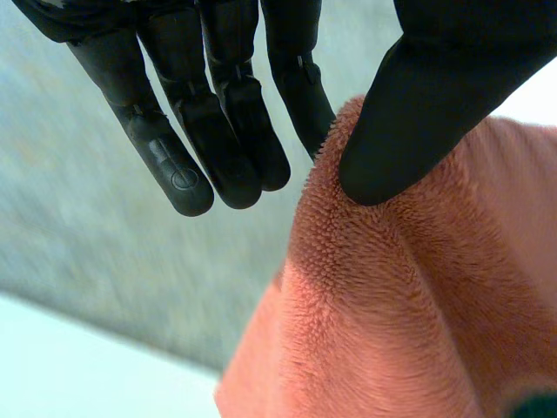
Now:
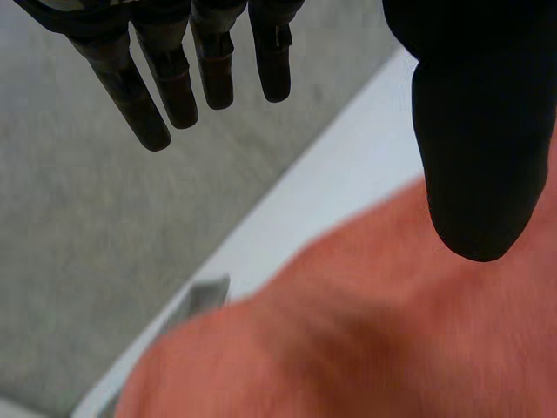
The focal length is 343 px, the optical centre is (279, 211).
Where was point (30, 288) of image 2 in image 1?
[181, 244]
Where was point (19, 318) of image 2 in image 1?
[179, 278]
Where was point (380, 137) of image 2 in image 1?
out of view
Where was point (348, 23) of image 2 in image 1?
out of view
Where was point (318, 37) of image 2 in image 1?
out of view
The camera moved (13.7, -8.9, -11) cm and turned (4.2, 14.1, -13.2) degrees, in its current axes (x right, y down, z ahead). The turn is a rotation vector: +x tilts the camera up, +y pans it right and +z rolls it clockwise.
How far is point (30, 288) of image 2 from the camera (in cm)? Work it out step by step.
Match in image 1: (181, 244)
Lens distortion: small
Without the rotation = (181, 244) rotated by (-4.2, -14.1, 13.2) degrees = (71, 238)
Disparity in y = 238 - 288 = -50 px
Pixels from centre = 238 - 211 = 27 px
Depth = (focal length × move down - pixels from centre × move ahead) / disparity = (343 × (-8.9) - 27 × (-11)) / (-50) = (-3052.7 - (-297)) / (-50) = -2755.7 / (-50) = 55.1 cm
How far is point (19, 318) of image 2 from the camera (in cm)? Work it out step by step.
Match in image 1: (179, 278)
Lens distortion: small
Without the rotation = (179, 278) rotated by (-4.2, -14.1, 13.2) degrees = (58, 275)
Disparity in y = 275 - 318 = -43 px
Pixels from centre = 275 - 211 = 64 px
Depth = (focal length × move down - pixels from centre × move ahead) / disparity = (343 × (-8.9) - 64 × (-11)) / (-43) = (-3052.7 - (-704)) / (-43) = -2348.7 / (-43) = 54.6 cm
